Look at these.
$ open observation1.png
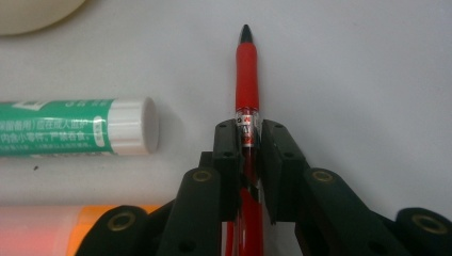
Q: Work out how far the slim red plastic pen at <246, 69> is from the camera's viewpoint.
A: ~10.5 centimetres
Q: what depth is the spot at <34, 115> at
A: ~9.1 centimetres
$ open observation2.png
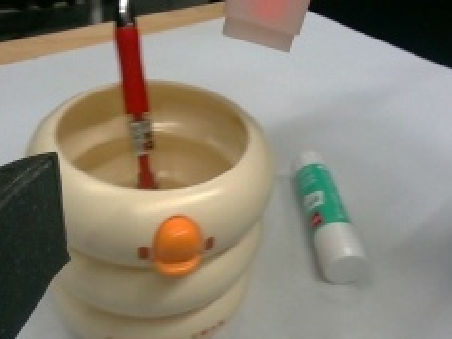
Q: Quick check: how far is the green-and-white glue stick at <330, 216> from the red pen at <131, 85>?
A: ~14.0 centimetres
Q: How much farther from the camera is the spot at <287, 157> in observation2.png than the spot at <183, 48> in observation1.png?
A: 20.2 centimetres
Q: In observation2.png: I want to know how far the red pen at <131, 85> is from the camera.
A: ~18.9 centimetres
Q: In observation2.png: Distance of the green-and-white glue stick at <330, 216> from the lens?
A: ~25.3 centimetres
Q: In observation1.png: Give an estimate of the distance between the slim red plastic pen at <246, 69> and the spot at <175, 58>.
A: ~4.9 centimetres
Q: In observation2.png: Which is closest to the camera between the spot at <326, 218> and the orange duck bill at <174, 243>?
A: the orange duck bill at <174, 243>
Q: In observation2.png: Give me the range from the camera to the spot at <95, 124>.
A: ~20.1 centimetres
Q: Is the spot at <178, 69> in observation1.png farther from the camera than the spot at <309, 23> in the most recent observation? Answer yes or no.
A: no
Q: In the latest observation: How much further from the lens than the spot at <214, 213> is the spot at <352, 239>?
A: ~9.3 centimetres
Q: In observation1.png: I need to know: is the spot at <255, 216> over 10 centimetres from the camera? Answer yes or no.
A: no
